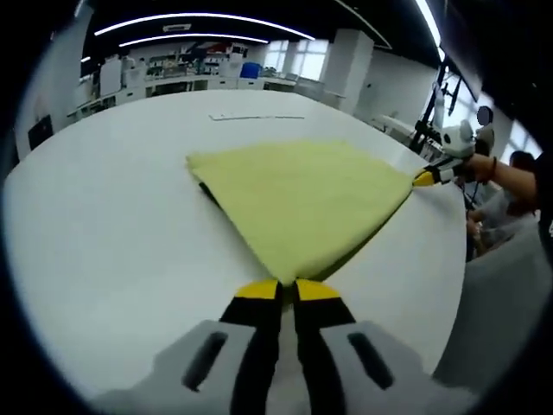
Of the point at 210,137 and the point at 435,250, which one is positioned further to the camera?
the point at 210,137

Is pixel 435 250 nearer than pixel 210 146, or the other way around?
pixel 435 250

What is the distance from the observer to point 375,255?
6.84 inches

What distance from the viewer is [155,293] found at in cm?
10.2

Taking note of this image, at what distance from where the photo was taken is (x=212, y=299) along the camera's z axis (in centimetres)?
11.4

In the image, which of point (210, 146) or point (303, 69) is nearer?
point (210, 146)

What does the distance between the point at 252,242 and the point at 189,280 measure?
0.06 metres

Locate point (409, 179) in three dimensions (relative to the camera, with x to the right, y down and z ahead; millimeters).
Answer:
(291, -61, 350)

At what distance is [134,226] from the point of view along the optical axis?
0.455 ft

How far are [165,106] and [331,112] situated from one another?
71.2cm

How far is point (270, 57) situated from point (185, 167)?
6.90 metres

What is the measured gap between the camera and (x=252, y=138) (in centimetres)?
34.2

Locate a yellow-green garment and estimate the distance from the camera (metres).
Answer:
(298, 194), 0.208 metres

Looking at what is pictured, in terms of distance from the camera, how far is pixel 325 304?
0.08m

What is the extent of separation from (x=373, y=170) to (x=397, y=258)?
19.1 cm

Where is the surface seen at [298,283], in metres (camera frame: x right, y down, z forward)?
(0.009, 0.048, 0.107)

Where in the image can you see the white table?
(112, 225)

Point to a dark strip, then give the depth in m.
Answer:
(207, 192), 0.198 m

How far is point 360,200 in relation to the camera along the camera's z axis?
0.738 feet

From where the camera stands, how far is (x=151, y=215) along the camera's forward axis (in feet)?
0.51
